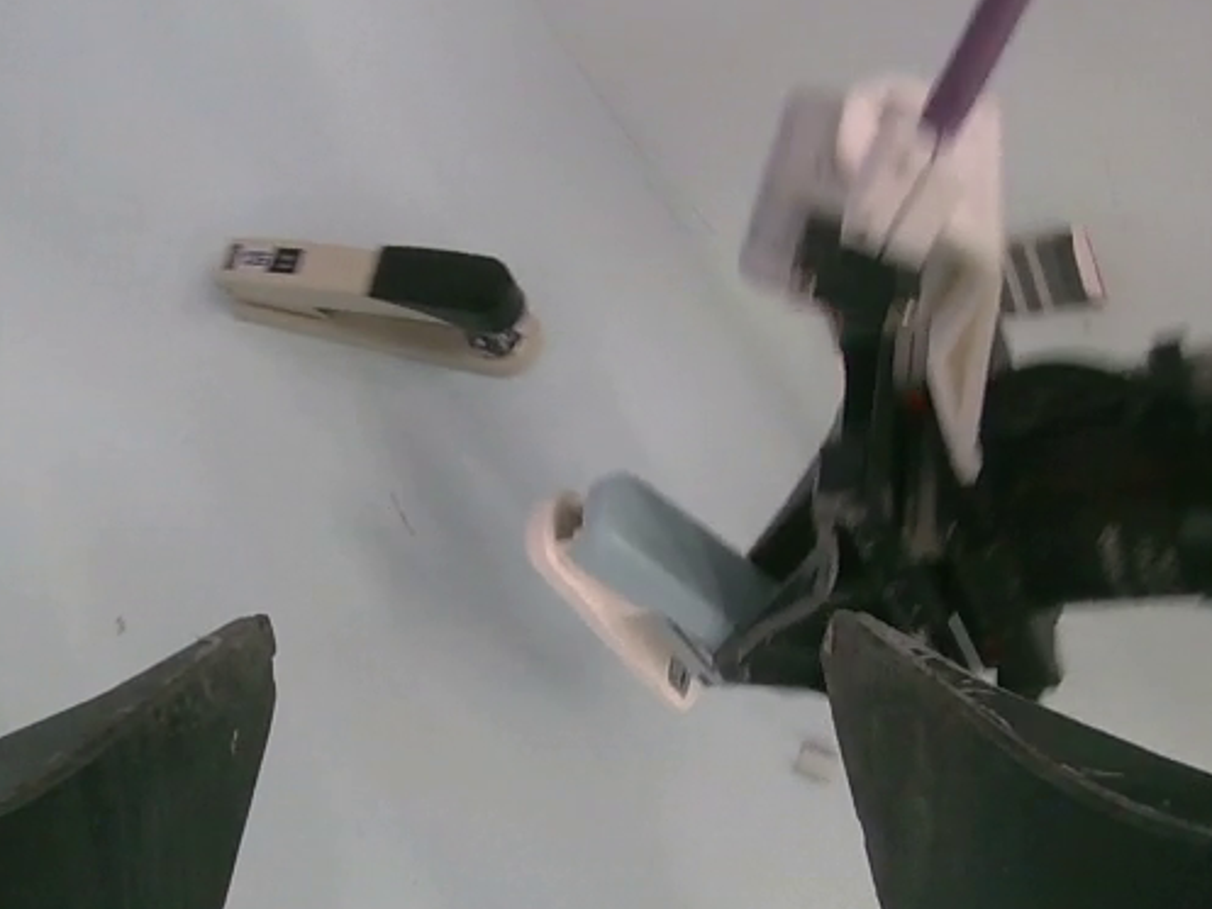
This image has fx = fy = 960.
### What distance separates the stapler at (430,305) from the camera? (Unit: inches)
That's 16.3 in.

